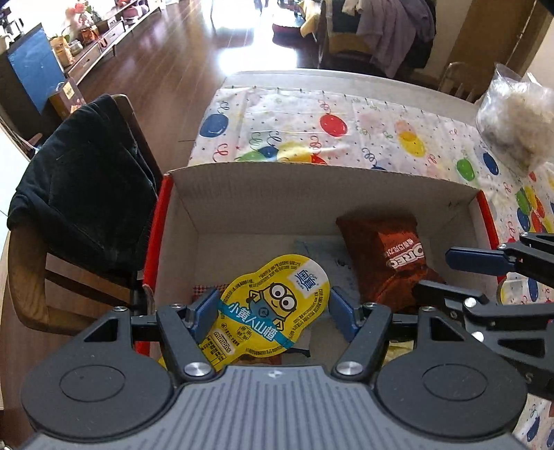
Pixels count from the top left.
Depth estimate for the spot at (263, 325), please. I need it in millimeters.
141 mm.
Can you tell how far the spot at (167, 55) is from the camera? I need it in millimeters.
1840 mm.
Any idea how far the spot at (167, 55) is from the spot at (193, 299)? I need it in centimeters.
249.6 cm.
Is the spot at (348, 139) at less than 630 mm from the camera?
Yep.
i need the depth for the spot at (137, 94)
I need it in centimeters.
157.4 cm.
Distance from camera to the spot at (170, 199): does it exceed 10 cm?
Yep.
